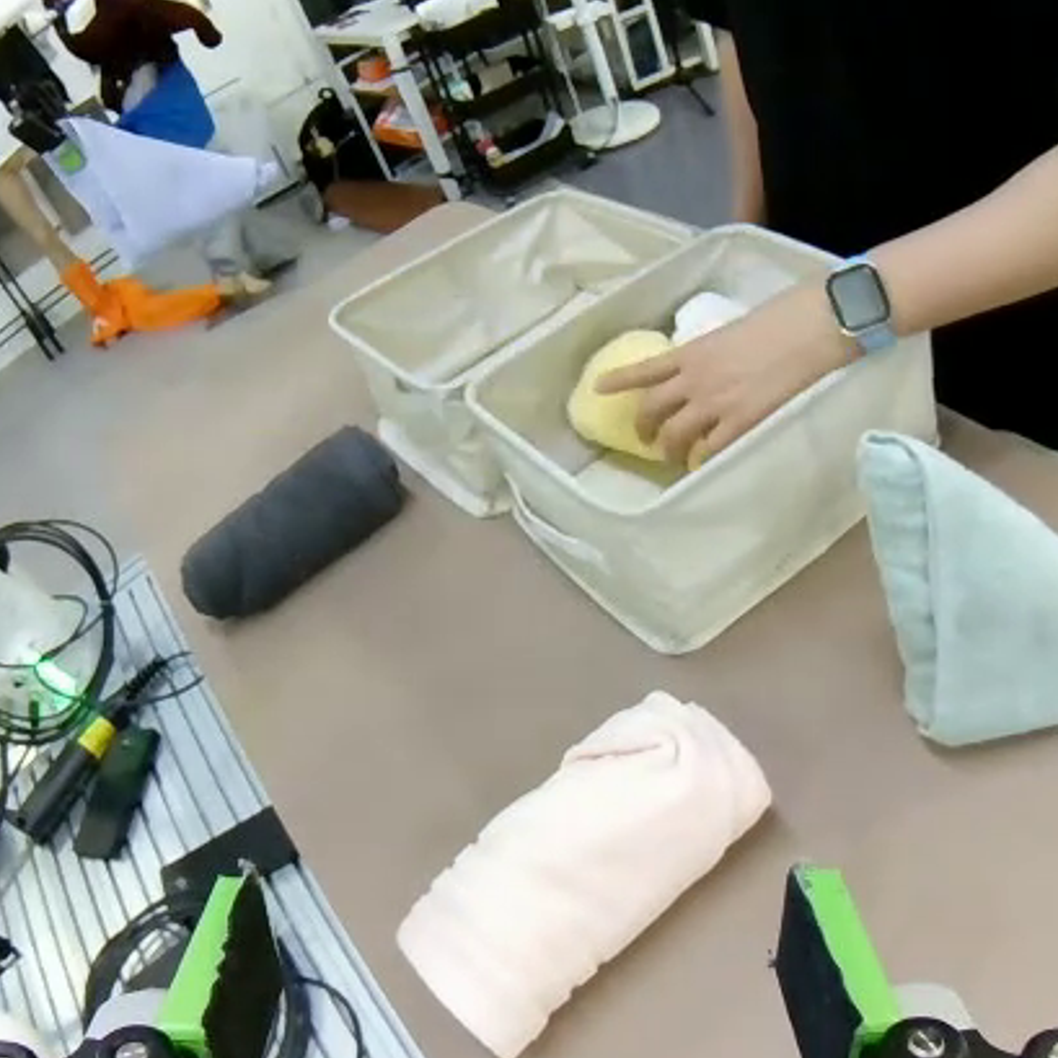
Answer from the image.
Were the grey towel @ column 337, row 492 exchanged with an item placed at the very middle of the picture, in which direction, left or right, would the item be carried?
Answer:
Left.
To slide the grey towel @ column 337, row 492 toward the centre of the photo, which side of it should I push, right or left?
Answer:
Left.
